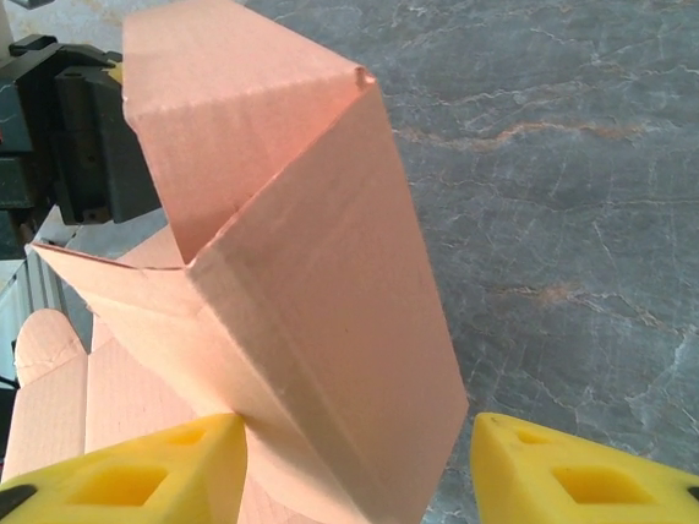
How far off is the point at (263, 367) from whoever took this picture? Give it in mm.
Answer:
73 millimeters
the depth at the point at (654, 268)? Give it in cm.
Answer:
23.0 centimeters
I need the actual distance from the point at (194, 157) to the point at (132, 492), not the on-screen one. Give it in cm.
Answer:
5.4 centimeters
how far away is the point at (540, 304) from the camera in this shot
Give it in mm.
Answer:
257 millimeters
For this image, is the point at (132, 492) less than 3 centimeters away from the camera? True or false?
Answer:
False
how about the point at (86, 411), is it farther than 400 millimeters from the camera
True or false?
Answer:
False
